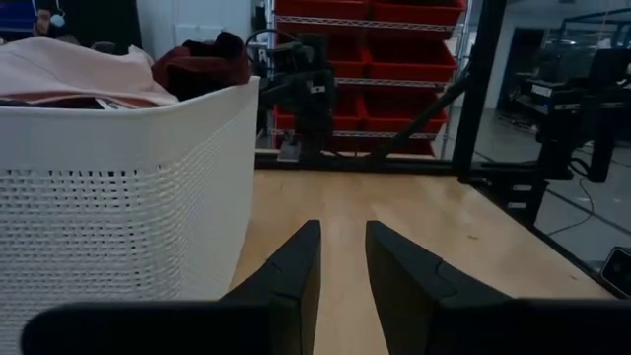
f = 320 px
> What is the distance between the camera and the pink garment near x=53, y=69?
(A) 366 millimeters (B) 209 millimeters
B
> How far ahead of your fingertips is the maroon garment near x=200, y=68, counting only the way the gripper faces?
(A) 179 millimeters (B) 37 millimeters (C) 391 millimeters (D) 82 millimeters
A
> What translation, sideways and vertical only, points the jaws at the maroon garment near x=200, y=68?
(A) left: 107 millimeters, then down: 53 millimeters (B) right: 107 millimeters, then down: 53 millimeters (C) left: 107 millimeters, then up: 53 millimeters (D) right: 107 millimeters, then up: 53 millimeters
C
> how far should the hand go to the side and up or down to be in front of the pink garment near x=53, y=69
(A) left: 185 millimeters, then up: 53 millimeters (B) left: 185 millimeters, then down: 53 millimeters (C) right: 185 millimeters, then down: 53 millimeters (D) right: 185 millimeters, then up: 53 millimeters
A
